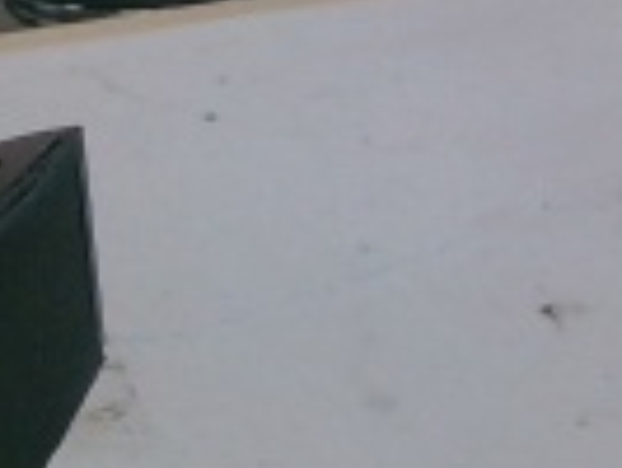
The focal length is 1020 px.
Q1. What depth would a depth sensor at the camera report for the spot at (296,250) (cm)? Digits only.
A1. 29.7

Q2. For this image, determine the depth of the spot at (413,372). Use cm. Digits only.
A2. 25.1

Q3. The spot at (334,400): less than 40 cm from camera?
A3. yes

